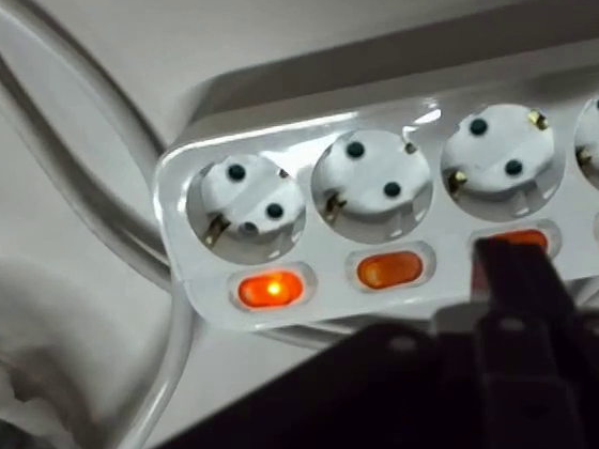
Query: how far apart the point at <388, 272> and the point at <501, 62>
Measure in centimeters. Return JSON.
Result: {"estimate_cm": 7.9}
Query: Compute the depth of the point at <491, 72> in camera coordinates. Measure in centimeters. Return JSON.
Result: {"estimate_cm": 24.3}
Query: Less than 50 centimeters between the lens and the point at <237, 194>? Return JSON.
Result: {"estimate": true}
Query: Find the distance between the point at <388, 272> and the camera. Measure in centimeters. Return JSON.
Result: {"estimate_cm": 26.4}
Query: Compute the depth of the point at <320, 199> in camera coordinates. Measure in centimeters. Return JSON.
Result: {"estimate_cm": 26.1}
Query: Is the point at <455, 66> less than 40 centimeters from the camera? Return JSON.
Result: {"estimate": true}
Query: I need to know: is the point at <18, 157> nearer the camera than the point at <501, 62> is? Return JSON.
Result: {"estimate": false}
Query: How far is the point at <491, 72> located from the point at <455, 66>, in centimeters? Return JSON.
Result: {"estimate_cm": 1.9}
